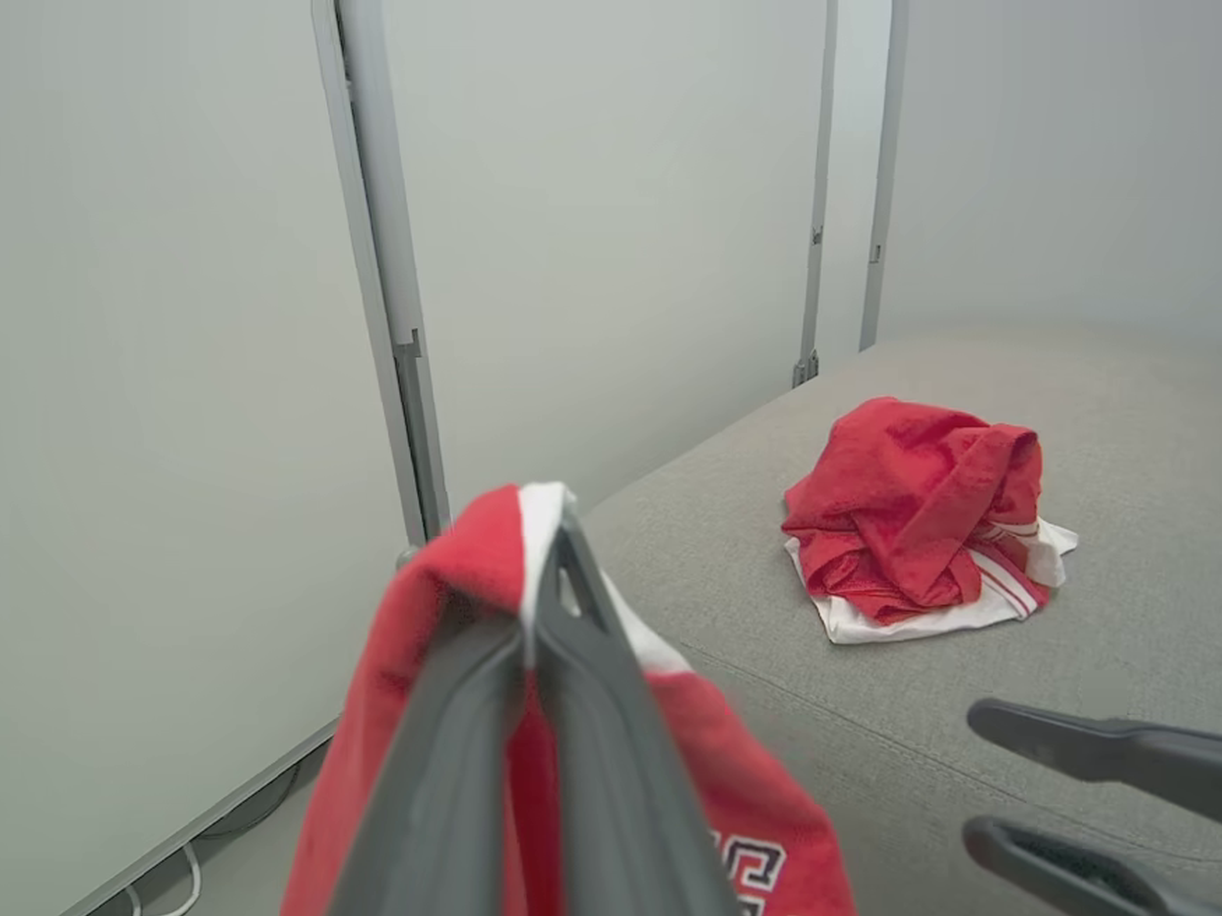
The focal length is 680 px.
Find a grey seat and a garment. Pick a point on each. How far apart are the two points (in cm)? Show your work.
Grey seat: at (1176, 633), depth ≈ 42.3 cm
Garment: at (928, 553), depth ≈ 45.2 cm
Difference across the image ≈ 15.8 cm
Depth difference = 45.2 - 42.3 = 2.9 cm
Total distance = √(difference across the image² + depth difference²) = √(15.8² + 2.9²) = 16.1 cm
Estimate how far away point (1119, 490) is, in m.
0.572
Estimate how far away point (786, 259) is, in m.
1.425
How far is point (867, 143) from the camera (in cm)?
134.5
